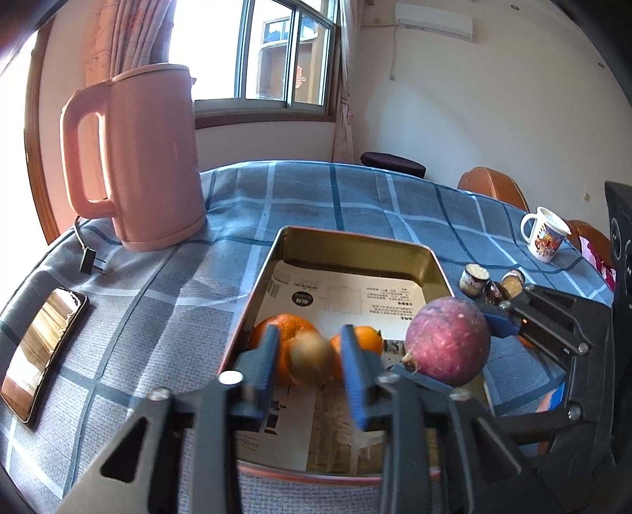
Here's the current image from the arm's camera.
A string stretched from the small brown fruit near column 310, row 358 to the pink kettle near column 138, row 158 would measure 27.4 cm.
Comparing the gold metal tray near column 356, row 241 and the point at column 314, row 179, the smaller distance from the camera belongs to the gold metal tray near column 356, row 241.
The camera is separated from the point at column 316, row 420 by 12.8 cm.
Measured from the camera, the pink kettle near column 138, row 158 is 20.2 cm away.
In this photo, of the small brown fruit near column 310, row 358 and the point at column 363, row 183, the one closer to the camera is the small brown fruit near column 310, row 358.
Taking depth into account, the gold metal tray near column 356, row 241 and the point at column 316, row 420 are 16.1 cm apart.
